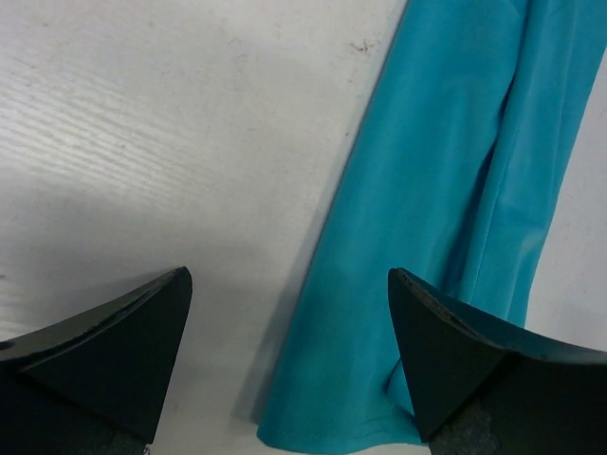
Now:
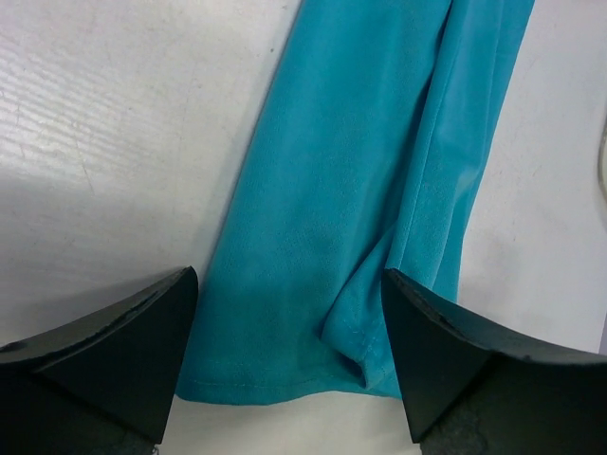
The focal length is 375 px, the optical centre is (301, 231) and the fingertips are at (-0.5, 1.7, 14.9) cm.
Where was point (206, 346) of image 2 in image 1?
[287, 399]
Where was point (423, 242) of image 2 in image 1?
[487, 303]
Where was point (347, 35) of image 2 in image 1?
[415, 115]
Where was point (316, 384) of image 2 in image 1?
[382, 436]
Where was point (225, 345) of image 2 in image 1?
[303, 398]
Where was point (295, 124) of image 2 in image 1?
[367, 199]
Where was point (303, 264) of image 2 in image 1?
[371, 324]
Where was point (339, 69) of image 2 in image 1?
[407, 146]
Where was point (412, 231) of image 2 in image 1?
[475, 294]
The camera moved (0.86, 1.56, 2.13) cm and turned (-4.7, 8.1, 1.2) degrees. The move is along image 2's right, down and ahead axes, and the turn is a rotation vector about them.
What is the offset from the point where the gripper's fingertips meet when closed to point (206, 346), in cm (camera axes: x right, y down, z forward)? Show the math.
Same point in image 1: (287, 399)
Lens distortion: small
With the camera's turn undone = (287, 399) rotated by (4.7, -8.1, -1.2) degrees = (238, 366)
Parallax in x = 238 - 206 = 32 px
Pixels from centre = 238 - 301 = -63 px
Depth = (focal length * move right - pixels from centre * move ahead) / parallax = (375 * 0.86 - (-63) * 2.13) / 32 = (322.5 - (-134.19)) / 32 = 456.69 / 32 = 14.3 cm
Right of the camera = (x - centre x) * depth / focal length = (206 - 301) * 14.3 / 375 = -3.6 cm
Down from the camera = (y - centre y) * depth / focal length = (346 - 231) * 14.3 / 375 = 4.4 cm
Offset = (right, down, depth) - fingertips = (-3.6, 4.4, 14.3) - (-0.5, 1.7, 14.9) = (-3.1, 2.7, -0.6) cm
Is that point where the fingertips would close? maybe
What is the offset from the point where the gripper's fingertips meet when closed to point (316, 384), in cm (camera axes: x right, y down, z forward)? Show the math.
Same point in image 1: (382, 436)
Lens distortion: small, but the parallax is too slight for a reliable depth
Depth ≈ 19.1 cm
Right of the camera = (x - centre x) * depth / focal length = (316 - 301) * 19.1 / 375 = 0.8 cm
Down from the camera = (y - centre y) * depth / focal length = (384 - 231) * 19.1 / 375 = 7.8 cm
Offset = (right, down, depth) - fingertips = (0.8, 7.8, 19.1) - (-0.5, 1.7, 14.9) = (1.3, 6.1, 4.2) cm
Is that point where the fingertips would close? no
